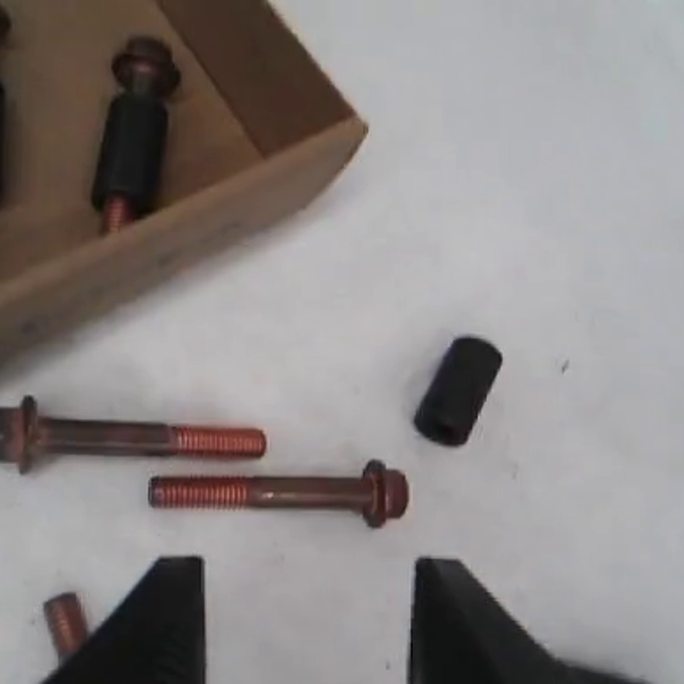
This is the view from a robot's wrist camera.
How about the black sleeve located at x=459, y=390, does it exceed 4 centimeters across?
No
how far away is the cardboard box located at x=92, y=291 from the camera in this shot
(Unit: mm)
220 millimeters
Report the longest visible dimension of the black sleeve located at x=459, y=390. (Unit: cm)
3.6 centimeters
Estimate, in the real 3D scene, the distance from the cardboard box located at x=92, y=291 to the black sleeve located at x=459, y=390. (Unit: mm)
117 millimeters
